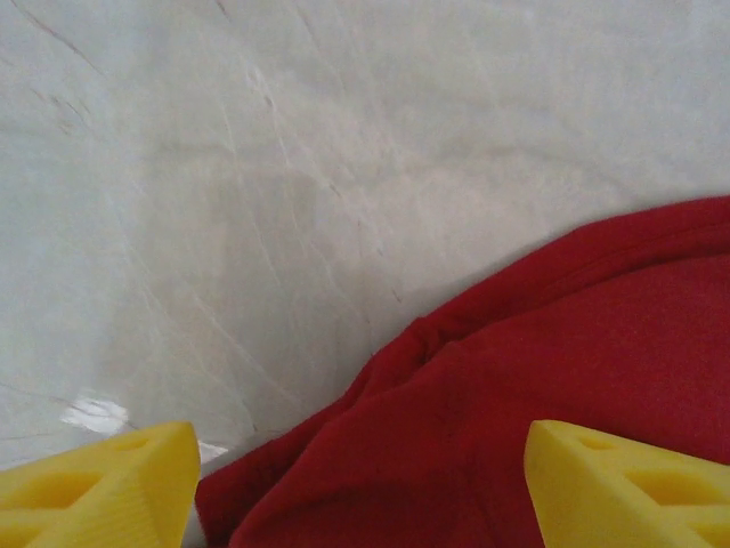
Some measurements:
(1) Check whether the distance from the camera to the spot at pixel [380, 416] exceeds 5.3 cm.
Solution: Yes
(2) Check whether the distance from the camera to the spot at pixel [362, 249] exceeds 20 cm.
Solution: No
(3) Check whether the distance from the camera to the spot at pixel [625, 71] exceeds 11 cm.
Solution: Yes
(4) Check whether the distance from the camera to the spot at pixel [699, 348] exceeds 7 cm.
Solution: Yes
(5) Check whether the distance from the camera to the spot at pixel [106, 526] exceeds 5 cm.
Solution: Yes
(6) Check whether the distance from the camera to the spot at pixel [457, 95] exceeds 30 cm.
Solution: No
